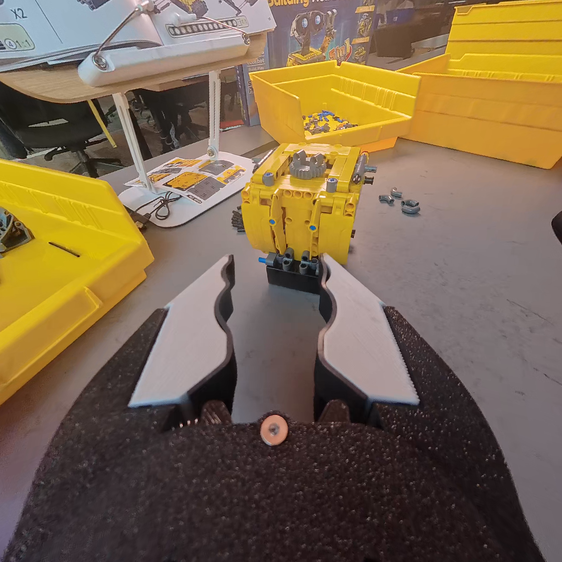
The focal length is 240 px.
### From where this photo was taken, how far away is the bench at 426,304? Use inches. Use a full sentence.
Along the camera's viewing axis, the bench at 426,304 is 8.5 in out.

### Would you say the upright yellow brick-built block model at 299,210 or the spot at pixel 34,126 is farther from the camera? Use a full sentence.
As for the upright yellow brick-built block model at 299,210 and the spot at pixel 34,126, the farther away is the spot at pixel 34,126.

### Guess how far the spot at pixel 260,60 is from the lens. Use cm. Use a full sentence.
The camera is separated from the spot at pixel 260,60 by 50.5 cm.

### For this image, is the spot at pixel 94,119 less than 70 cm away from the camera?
no

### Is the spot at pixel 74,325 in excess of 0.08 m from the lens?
yes

